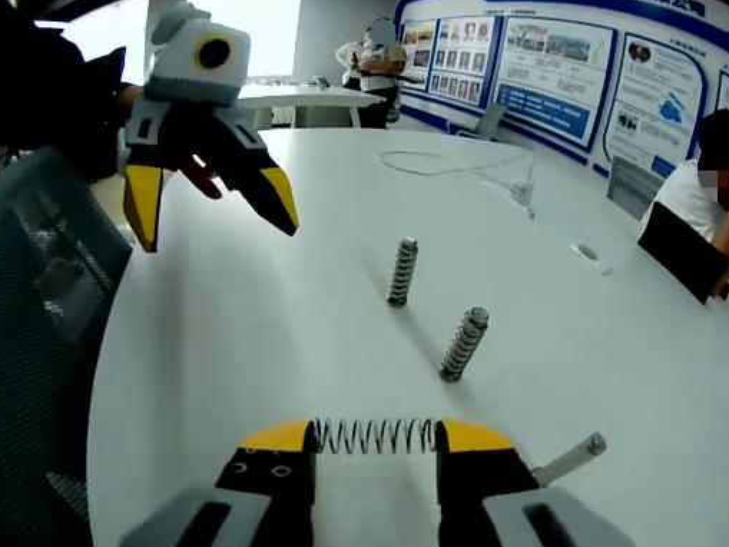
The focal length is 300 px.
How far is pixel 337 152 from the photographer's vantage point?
1.898 feet

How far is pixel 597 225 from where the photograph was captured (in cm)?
49.1

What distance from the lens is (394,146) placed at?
67.1 centimetres

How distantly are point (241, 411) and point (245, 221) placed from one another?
9.13 inches

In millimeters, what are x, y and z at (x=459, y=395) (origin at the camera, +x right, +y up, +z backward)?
(61, -80, -178)

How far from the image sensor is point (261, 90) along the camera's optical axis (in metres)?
2.224

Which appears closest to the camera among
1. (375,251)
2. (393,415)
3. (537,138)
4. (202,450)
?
(202,450)

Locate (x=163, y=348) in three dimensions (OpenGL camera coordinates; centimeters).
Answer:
(-14.5, -5.3, -17.8)

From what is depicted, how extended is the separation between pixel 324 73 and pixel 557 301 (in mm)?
4759

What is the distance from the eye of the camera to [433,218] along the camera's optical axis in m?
0.379

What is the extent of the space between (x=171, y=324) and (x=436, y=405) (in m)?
0.200

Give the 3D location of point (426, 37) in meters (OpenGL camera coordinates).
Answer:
(0.767, 3.123, -3.024)

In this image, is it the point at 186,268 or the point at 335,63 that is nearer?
the point at 186,268

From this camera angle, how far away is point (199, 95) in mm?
168

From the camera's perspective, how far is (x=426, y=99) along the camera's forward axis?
3405mm

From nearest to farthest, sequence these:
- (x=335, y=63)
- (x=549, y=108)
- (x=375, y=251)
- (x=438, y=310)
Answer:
(x=438, y=310)
(x=375, y=251)
(x=549, y=108)
(x=335, y=63)

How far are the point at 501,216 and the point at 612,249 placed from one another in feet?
0.786

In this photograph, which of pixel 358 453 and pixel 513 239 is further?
pixel 513 239

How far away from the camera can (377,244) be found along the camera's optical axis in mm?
314

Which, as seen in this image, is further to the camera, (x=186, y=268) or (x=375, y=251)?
(x=375, y=251)

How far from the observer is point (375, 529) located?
4.26 inches

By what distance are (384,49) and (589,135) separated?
177.2 cm

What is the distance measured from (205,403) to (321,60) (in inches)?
190.57
